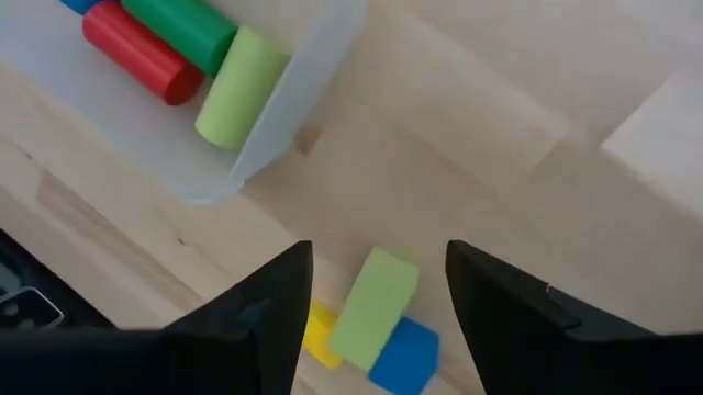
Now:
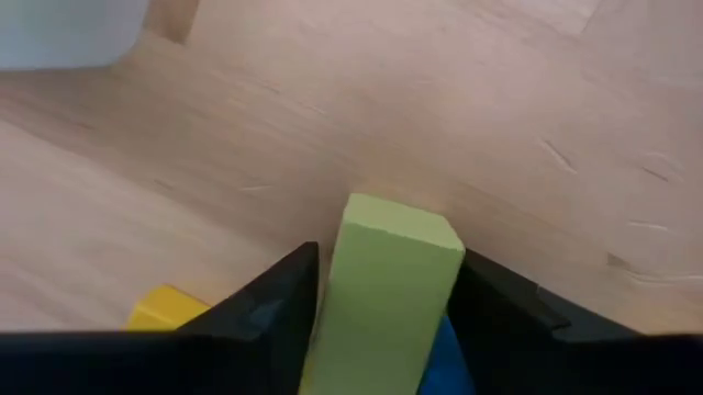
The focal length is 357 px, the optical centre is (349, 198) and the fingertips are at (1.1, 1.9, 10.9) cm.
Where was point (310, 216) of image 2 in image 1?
[352, 254]
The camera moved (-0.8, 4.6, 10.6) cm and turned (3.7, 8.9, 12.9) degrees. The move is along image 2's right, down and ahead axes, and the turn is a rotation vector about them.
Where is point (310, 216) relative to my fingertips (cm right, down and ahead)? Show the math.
In image 1: (352, 254)
Lens distortion: small
Without the rotation = (352, 254) rotated by (-3.7, -8.9, -12.9) degrees = (312, 282)
Parallax in y = 282 - 216 = 66 px
Pixels from centre = 282 - 198 = 84 px
Depth = (focal length * move down - pixels from centre * move ahead) / parallax = (357 * 4.6 - 84 * 10.6) / 66 = (1642.2 - 890.4) / 66 = 751.8 / 66 = 11.4 cm
Right of the camera = (x - centre x) * depth / focal length = (310 - 349) * 11.4 / 357 = -1.2 cm
Down from the camera = (y - centre y) * depth / focal length = (216 - 198) * 11.4 / 357 = 0.6 cm
Offset = (right, down, depth) - fingertips = (-1.2, 0.6, 11.4) - (1.1, 1.9, 10.9) = (-2.3, -1.3, 0.5) cm
Between the fingers? maybe
